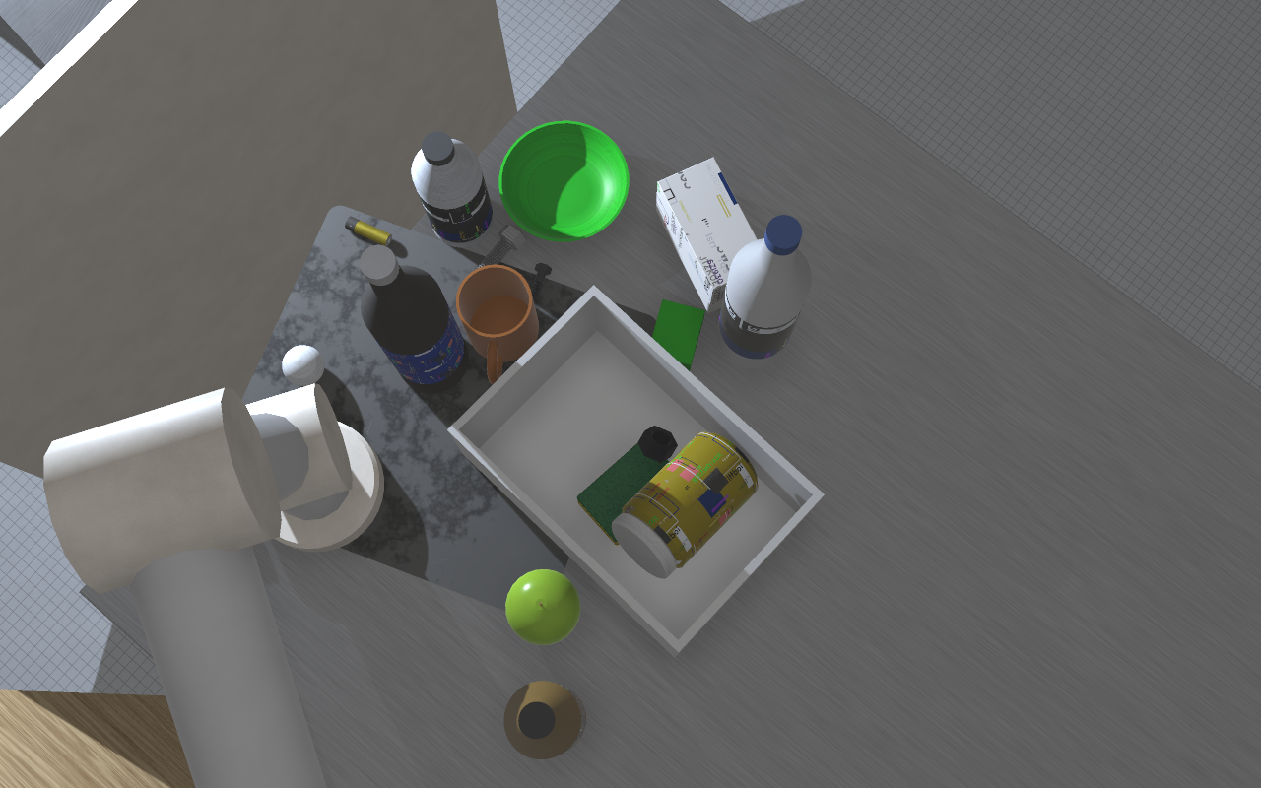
How far into the scene is the ball at <302, 365>, counting from the camera, in centimeters? Leave out the unit. 131
Q: distance between the jar at <685, 504> and the ball at <302, 365>, in centimeters? Leave out the unit. 42
Estimate the camera's range to the jar at <685, 504>. Answer in centimeters. Leave out the unit. 120
Has the box at <703, 227> got more than 200 cm of space between it and the camera? Return a boolean. False
The surface at <164, 736> and the surface at <629, 563>: which is further from the camera? surface at <164, 736>
